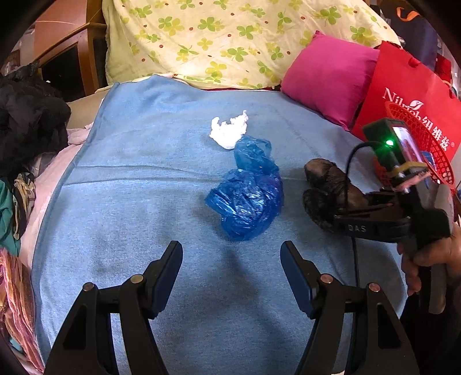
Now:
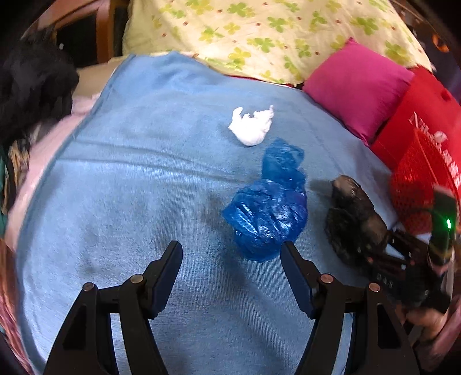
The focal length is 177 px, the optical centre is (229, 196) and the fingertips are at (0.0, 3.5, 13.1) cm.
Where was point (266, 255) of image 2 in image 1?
[247, 232]
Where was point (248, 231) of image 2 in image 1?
[228, 212]
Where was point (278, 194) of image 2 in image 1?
[249, 178]
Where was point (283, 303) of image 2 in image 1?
[275, 278]
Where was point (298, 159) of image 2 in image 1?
[266, 149]
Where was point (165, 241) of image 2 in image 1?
[164, 235]
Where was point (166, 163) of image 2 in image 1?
[159, 175]
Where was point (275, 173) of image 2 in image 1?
[247, 164]
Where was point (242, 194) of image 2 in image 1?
[220, 185]
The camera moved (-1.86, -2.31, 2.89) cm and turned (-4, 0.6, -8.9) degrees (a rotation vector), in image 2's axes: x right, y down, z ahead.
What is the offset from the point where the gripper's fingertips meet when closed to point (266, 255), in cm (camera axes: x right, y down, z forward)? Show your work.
Same point in image 1: (247, 232)
Lens distortion: too large to triangulate
Depth: about 13.0 cm
Right of the camera: about 2.9 cm
Down from the camera: about 4.6 cm
Offset = (right, down, depth) - fingertips = (2.9, 4.6, 13.0) - (0.0, 3.5, 13.1) = (2.9, 1.1, -0.1) cm
Between the fingers? maybe
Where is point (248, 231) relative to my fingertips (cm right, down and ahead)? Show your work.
Same point in image 1: (228, 212)
Lens distortion: small
Corrected for the turn = (228, 212) rotated by (4, -0.6, 8.9) degrees = (225, 199)
Parallax in y = 199 - 231 = -32 px
Pixels from centre = 199 - 196 = 3 px
Depth = (focal length * move down - pixels from centre * move ahead) / parallax = (177 * (-2.31) - 3 * 2.89) / (-32) = (-408.87 - 8.67) / (-32) = -417.54 / (-32) = 13.0 cm
Right of the camera = (x - centre x) * depth / focal length = (248 - 229) * 13.0 / 177 = 1.4 cm
Down from the camera = (y - centre y) * depth / focal length = (231 - 196) * 13.0 / 177 = 2.6 cm
Offset = (right, down, depth) - fingertips = (1.4, 2.6, 13.0) - (0.0, 3.5, 13.1) = (1.4, -0.9, -0.1) cm
Between the fingers? yes
